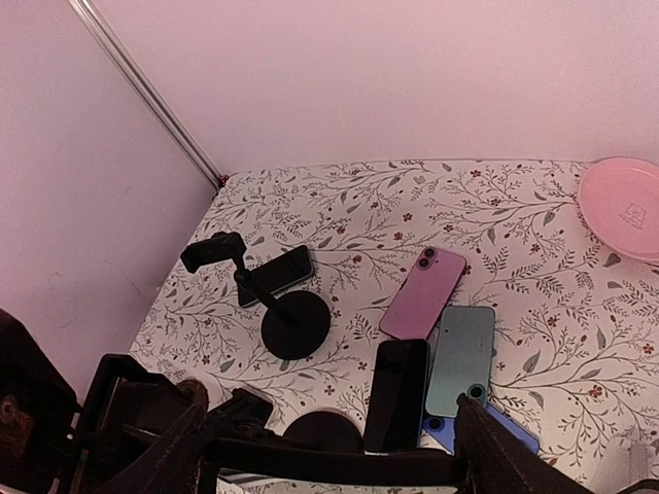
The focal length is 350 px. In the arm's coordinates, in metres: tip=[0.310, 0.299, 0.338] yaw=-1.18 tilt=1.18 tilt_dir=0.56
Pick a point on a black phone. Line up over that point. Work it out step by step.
Black phone: at (394, 417)
Spot straight below the gripper: (450, 466)
Gap right in the picture ≈ -0.057 m
Gap up in the picture ≈ 0.068 m
Picture right, in the arm's axes = (cos(yaw), sin(yaw)) = (cos(-1.18), sin(-1.18)) = (0.381, -0.925)
Picture up, in the arm's axes = (-sin(yaw), cos(yaw)) = (0.925, 0.381)
Move = gap right × picture right + gap up × picture up = -0.057 × (0.381, -0.925) + 0.068 × (0.925, 0.381) = (0.041, 0.079) m
Goal = tip + move = (0.310, 0.299) + (0.041, 0.079) = (0.351, 0.378) m
Distance to move = √(0.041² + 0.079²) = 0.089 m
Lined up before the move (within 0.02 m)? 0.089 ≥ 0.02, so no
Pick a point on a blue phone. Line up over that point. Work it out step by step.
Blue phone: at (438, 426)
Spot straight below the gripper: (450, 466)
Gap right in the picture ≈ -0.009 m
Gap up in the picture ≈ 0.050 m
Picture right, in the arm's axes = (cos(yaw), sin(yaw)) = (cos(-1.18), sin(-1.18)) = (0.381, -0.925)
Picture up, in the arm's axes = (-sin(yaw), cos(yaw)) = (0.925, 0.381)
Move = gap right × picture right + gap up × picture up = -0.009 × (0.381, -0.925) + 0.050 × (0.925, 0.381) = (0.043, 0.027) m
Goal = tip + move = (0.310, 0.299) + (0.043, 0.027) = (0.353, 0.326) m
Distance to move = √(0.043² + 0.027²) = 0.051 m
Lined up before the move (within 0.02 m)? 0.051 ≥ 0.02, so no
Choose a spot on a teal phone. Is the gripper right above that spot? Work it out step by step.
Teal phone: at (465, 328)
Spot straight below the gripper: (450, 466)
Gap right in the picture ≈ 0.044 m
Gap up in the picture ≈ 0.162 m
Picture right, in the arm's axes = (cos(yaw), sin(yaw)) = (cos(-1.18), sin(-1.18)) = (0.381, -0.925)
Picture up, in the arm's axes = (-sin(yaw), cos(yaw)) = (0.925, 0.381)
Move = gap right × picture right + gap up × picture up = 0.044 × (0.381, -0.925) + 0.162 × (0.925, 0.381) = (0.167, 0.021) m
Goal = tip + move = (0.310, 0.299) + (0.167, 0.021) = (0.477, 0.320) m
Distance to move = √(0.167² + 0.021²) = 0.168 m
Lined up (within 0.02 m)? 0.168 ≥ 0.02, so no
